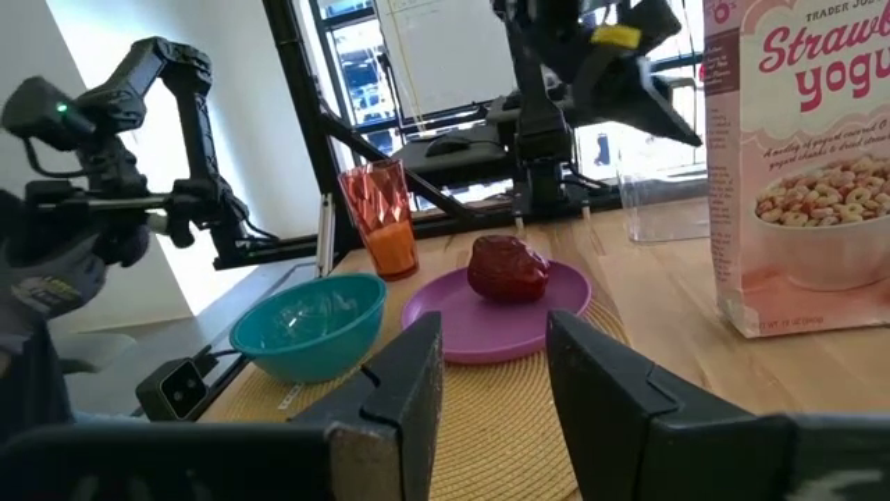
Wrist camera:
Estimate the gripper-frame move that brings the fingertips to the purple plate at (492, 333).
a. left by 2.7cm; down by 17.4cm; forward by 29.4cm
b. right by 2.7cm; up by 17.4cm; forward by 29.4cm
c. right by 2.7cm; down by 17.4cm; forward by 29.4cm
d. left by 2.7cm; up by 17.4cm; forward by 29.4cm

c. right by 2.7cm; down by 17.4cm; forward by 29.4cm

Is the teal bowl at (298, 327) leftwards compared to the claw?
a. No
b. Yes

b. Yes

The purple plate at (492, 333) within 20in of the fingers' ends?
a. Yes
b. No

a. Yes

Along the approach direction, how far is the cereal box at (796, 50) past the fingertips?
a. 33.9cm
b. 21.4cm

b. 21.4cm

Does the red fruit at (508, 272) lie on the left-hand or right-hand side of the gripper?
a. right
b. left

a. right

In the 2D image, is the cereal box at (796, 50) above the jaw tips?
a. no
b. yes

b. yes

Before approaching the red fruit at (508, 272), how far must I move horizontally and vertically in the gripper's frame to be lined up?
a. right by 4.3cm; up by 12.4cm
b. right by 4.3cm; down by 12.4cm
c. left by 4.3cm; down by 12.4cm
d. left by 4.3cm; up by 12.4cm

b. right by 4.3cm; down by 12.4cm

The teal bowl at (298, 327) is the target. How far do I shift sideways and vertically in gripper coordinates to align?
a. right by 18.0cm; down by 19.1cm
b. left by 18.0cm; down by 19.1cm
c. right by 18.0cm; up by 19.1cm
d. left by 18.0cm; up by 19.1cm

b. left by 18.0cm; down by 19.1cm

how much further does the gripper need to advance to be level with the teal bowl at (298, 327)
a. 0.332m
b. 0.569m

a. 0.332m

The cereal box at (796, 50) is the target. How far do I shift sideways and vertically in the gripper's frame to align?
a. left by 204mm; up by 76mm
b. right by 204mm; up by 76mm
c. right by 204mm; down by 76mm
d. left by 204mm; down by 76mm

b. right by 204mm; up by 76mm

